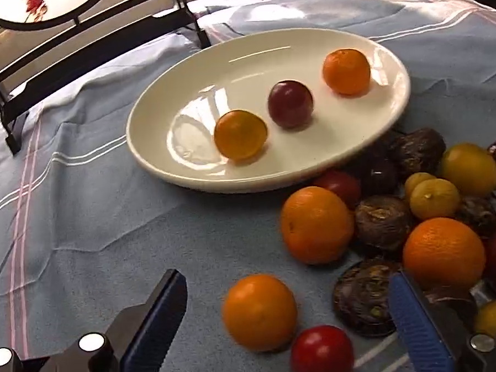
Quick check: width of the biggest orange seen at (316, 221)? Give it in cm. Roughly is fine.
4 centimeters

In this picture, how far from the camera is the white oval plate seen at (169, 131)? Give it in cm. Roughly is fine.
31 centimeters

